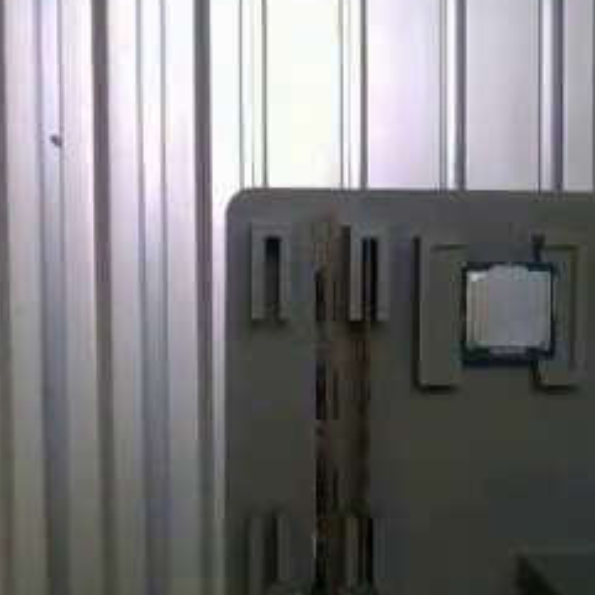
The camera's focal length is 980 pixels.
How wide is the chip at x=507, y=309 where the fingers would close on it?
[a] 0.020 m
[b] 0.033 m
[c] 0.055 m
b
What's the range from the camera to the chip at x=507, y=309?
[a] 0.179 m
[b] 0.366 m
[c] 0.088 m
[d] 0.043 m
b
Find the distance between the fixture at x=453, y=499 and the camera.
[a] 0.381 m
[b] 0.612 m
a
